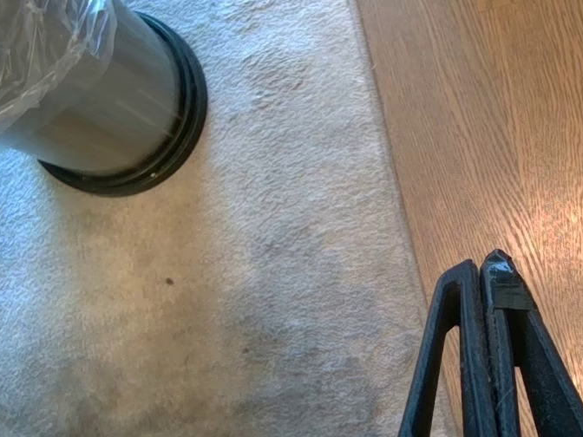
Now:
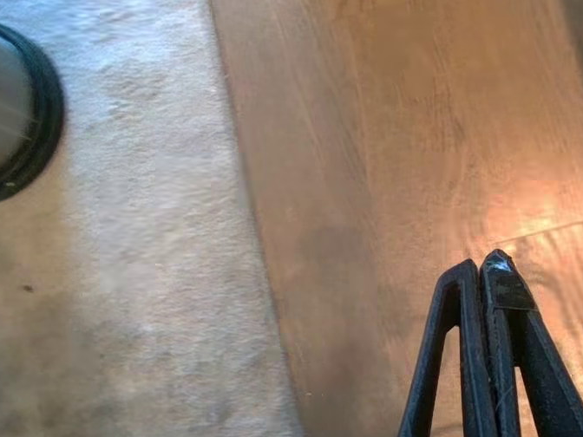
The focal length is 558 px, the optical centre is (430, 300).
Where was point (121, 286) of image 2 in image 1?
[265, 279]
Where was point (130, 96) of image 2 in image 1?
[274, 86]
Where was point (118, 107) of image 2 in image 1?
[261, 98]
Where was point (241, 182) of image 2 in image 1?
[390, 174]
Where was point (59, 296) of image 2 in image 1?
[200, 289]
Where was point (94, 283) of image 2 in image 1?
[238, 276]
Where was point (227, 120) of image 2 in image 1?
[375, 112]
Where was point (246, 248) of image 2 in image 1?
[396, 241]
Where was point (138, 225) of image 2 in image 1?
[283, 218]
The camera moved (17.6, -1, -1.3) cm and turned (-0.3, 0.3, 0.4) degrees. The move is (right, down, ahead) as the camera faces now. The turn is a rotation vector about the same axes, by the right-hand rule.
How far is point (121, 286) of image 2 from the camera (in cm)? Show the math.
Match in image 1: (265, 279)
Lens distortion: small
Corrected for the turn = (265, 279) rotated by (0.3, -0.3, -0.4) degrees = (262, 277)
Parallax in x = 262 - 121 = 141 px
Pixels from centre = 262 - 430 = -168 px
Depth = (focal length · move right - pixels from centre · move ahead) / parallax = (558 · 17.6 - (-168) · (-1.3)) / 141 = (9820.8 - 218.4) / 141 = 9602.4 / 141 = 68.1 cm
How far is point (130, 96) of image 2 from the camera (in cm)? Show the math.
Match in image 1: (274, 86)
Lens distortion: small
Corrected for the turn = (274, 86) rotated by (0.3, -0.3, -0.4) degrees = (269, 83)
Parallax in x = 269 - 130 = 139 px
Pixels from centre = 269 - 430 = -161 px
Depth = (focal length · move right - pixels from centre · move ahead) / parallax = (558 · 17.6 - (-161) · (-1.3)) / 139 = (9820.8 - 209.3) / 139 = 9611.5 / 139 = 69.1 cm
